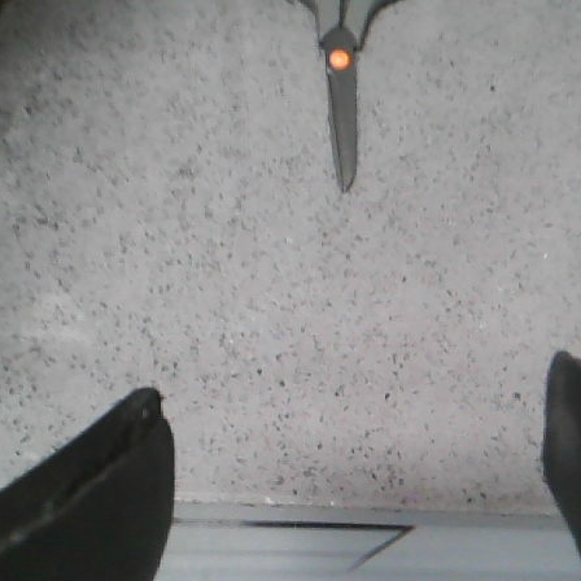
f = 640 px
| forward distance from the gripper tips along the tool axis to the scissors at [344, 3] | 28.5 centimetres |
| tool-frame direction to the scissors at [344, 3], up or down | up |
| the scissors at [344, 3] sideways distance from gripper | 0.8 centimetres left |
